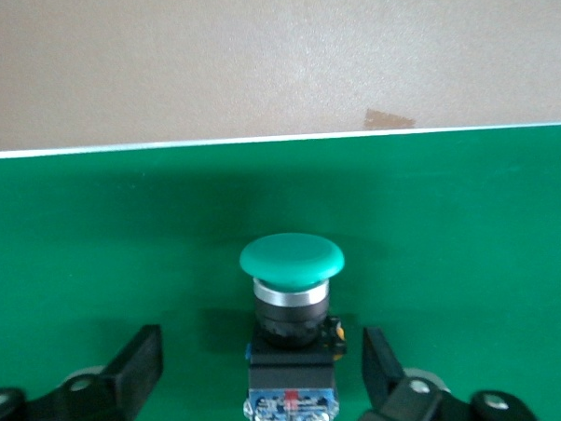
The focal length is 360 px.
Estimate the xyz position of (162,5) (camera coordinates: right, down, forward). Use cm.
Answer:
(-6.5, -11.4, 19.9)

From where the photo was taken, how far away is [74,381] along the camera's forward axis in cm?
11.0

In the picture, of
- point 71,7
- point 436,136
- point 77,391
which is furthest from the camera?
point 71,7

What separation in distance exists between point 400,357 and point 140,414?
0.120 metres

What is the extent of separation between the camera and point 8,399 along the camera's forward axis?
10.3 centimetres

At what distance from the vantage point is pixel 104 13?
0.657 feet

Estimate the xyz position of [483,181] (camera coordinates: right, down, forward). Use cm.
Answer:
(8.2, -1.2, 14.3)

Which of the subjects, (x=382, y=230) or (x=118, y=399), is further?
(x=382, y=230)

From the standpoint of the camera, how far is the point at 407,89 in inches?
8.08

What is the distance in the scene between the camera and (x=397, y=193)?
14.4 cm

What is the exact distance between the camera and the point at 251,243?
0.482 feet

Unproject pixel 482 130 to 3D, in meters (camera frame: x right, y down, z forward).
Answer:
(0.080, -0.031, 0.139)

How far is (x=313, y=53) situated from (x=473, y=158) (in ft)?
0.357

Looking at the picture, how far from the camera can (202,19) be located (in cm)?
20.0

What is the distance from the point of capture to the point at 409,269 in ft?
0.493

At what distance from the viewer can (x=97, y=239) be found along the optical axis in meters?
0.149

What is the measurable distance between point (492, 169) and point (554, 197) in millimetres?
29

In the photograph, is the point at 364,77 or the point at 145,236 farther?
the point at 364,77

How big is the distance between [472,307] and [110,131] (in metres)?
0.212

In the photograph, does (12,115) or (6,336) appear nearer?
(6,336)

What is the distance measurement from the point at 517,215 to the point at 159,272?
5.91 inches

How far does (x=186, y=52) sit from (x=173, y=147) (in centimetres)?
9.1

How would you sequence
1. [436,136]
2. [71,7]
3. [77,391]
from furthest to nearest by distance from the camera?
1. [71,7]
2. [436,136]
3. [77,391]
